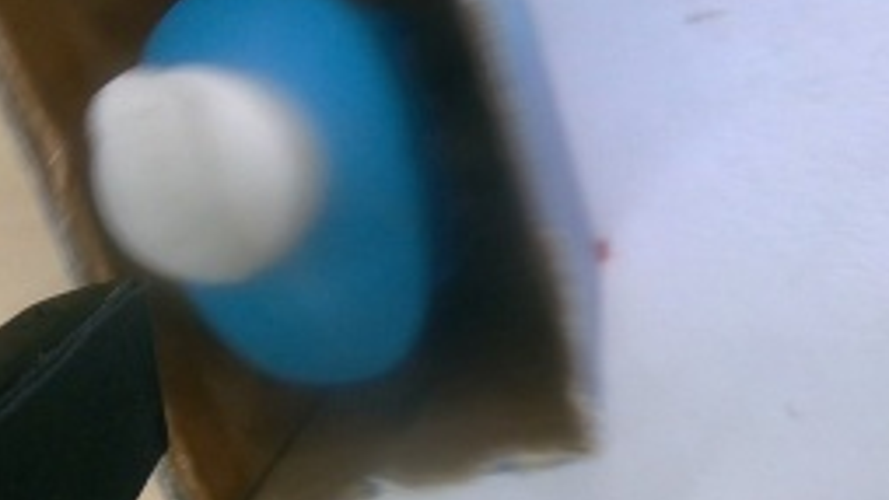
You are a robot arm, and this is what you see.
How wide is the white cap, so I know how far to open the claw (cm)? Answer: ~3.4 cm
